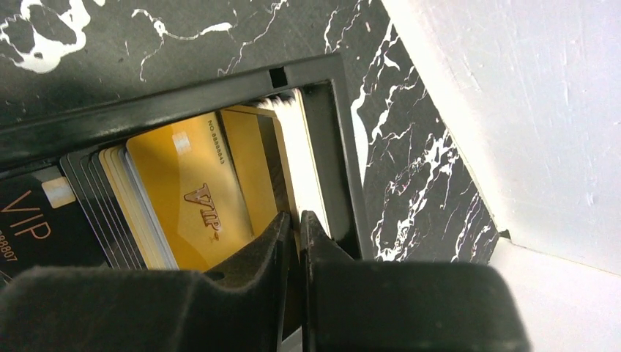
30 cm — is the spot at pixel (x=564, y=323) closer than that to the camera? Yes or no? no
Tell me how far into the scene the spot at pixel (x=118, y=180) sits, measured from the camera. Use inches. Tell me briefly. The spot at pixel (x=118, y=180) lies at roughly 5.6 in from the camera.
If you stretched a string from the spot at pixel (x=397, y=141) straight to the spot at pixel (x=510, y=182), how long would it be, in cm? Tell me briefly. Between the spot at pixel (x=397, y=141) and the spot at pixel (x=510, y=182), the distance is 20.6 cm.
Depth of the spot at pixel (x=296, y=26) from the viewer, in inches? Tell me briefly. In camera coordinates, the spot at pixel (x=296, y=26) has a depth of 8.2 in.
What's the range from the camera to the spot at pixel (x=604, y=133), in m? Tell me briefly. The z-distance from the camera to the spot at pixel (x=604, y=133) is 0.268 m.
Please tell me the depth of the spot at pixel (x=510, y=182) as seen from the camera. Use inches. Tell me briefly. Looking through the camera, the spot at pixel (x=510, y=182) is about 15.7 in away.
